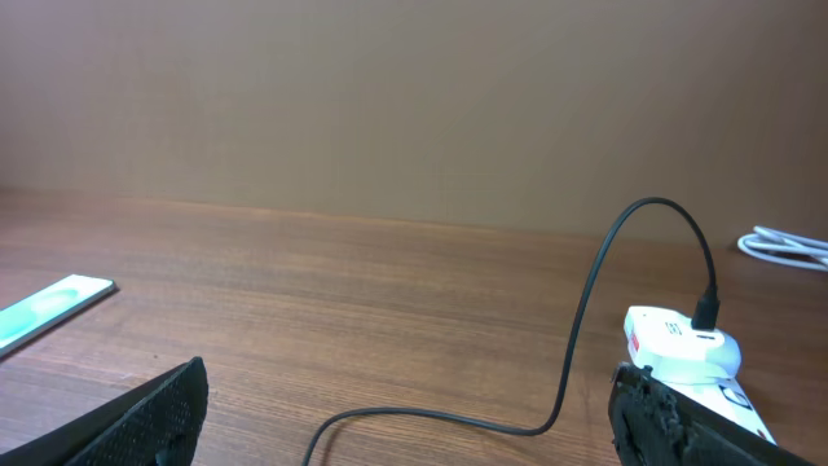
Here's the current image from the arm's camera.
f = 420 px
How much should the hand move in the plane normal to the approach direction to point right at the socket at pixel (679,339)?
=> Go 198 millimeters right and 129 millimeters down.
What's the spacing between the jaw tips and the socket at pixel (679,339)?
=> Around 295 millimeters to the socket at pixel (679,339).
